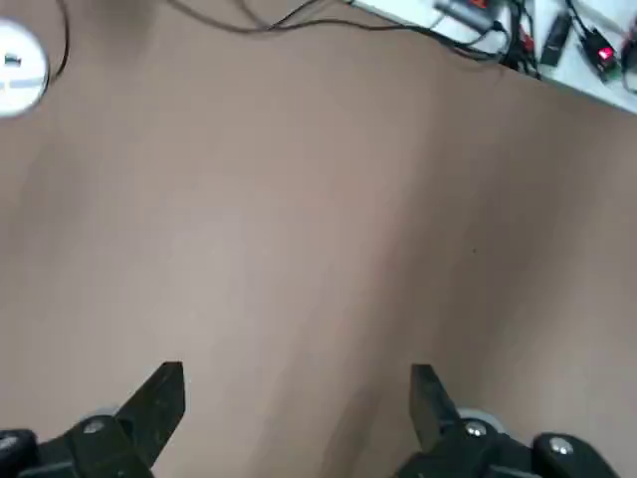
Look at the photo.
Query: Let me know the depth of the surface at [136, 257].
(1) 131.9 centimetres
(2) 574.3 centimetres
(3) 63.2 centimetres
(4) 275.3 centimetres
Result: 3
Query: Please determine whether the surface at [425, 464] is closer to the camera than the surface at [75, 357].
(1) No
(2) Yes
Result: 2
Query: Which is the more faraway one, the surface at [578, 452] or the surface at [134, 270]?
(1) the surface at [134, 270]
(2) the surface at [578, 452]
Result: 1
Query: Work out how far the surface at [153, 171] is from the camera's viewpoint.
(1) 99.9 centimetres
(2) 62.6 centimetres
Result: 2
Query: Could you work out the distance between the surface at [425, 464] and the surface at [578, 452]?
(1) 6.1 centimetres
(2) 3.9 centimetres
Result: 2
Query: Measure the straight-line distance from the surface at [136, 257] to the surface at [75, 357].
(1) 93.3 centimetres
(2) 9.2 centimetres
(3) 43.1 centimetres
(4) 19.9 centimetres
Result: 4
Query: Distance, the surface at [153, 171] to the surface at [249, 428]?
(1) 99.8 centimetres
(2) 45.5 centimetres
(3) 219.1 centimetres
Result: 2
